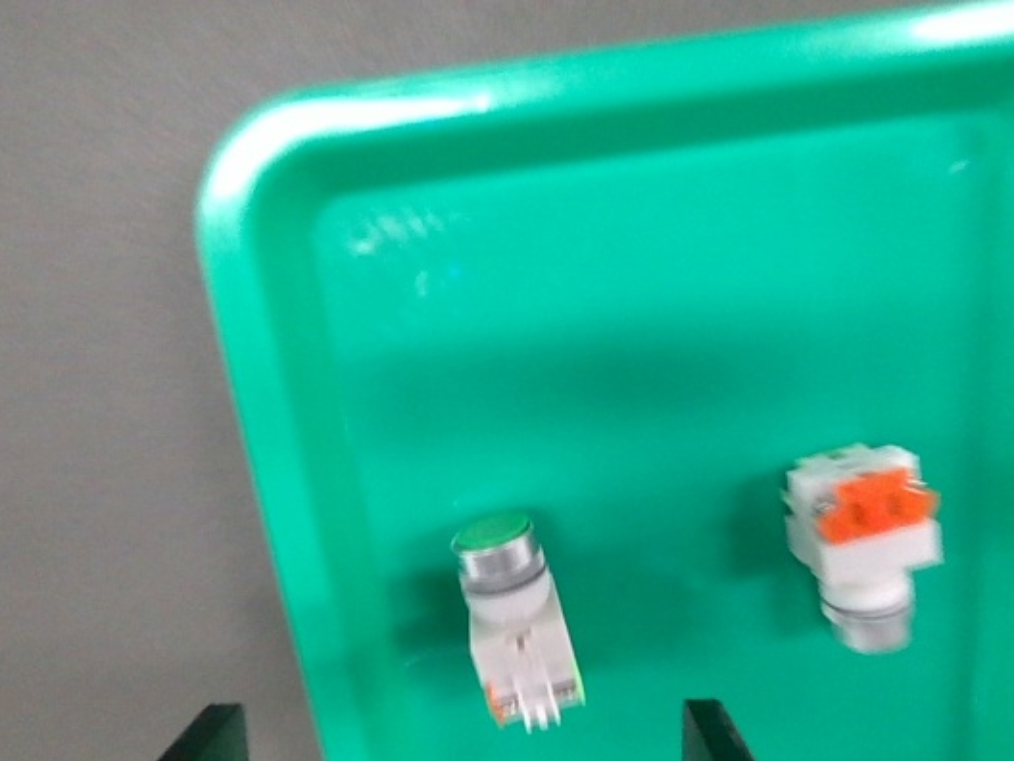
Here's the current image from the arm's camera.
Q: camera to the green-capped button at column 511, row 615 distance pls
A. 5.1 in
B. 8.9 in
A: B.
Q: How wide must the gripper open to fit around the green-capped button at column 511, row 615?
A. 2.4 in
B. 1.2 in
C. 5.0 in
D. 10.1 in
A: B.
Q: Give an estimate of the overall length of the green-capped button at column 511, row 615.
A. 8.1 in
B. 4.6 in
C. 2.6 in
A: C.
